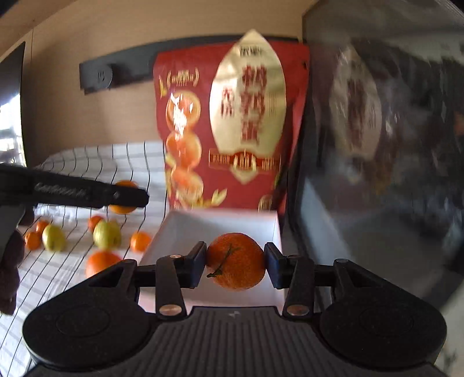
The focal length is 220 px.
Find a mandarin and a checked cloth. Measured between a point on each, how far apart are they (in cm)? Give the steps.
Mandarin: pixel (240, 268), depth ≈ 11.4 cm
Checked cloth: pixel (87, 162), depth ≈ 48.2 cm
Difference across the image ≈ 41.9 cm
Depth difference = 48.2 − 11.4 = 36.8 cm
Distance = √(difference across the image² + depth difference²) = √(41.9² + 36.8²) = 55.8 cm
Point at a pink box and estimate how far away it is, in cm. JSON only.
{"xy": [220, 223], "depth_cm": 38.7}
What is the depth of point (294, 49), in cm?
26.4
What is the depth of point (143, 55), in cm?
34.9
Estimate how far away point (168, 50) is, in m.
0.347
